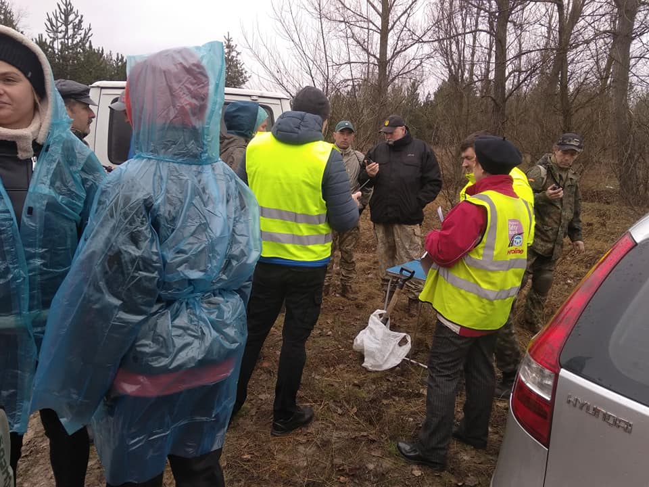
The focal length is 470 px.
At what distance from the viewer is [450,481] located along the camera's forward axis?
272 centimetres

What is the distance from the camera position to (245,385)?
300 cm

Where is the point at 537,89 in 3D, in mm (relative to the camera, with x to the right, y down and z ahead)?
(3899, -2820, 8656)

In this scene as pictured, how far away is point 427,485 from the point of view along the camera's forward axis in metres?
2.69

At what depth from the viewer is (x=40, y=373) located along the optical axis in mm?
1513

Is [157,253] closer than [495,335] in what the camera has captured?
Yes

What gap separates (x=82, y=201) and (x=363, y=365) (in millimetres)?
2669

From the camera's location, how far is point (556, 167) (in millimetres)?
4547

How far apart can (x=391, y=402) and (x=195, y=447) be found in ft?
6.64

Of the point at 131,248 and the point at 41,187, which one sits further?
the point at 41,187

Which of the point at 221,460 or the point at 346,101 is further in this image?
the point at 346,101

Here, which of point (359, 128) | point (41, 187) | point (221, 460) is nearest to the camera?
point (41, 187)

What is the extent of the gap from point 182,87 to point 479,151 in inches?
65.6

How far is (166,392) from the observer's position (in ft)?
5.12

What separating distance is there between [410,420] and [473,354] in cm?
73

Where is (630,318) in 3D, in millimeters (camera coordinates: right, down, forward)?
(930, 229, 1435)

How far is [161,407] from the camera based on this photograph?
159cm

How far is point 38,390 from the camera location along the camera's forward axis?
152 cm

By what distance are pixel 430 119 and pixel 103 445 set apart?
739 centimetres

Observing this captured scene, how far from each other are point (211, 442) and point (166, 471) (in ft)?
4.21

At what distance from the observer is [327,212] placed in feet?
9.14

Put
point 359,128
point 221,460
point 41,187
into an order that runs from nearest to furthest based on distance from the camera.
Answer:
point 41,187, point 221,460, point 359,128

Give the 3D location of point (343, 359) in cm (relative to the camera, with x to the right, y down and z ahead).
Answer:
(16, 101, 411)
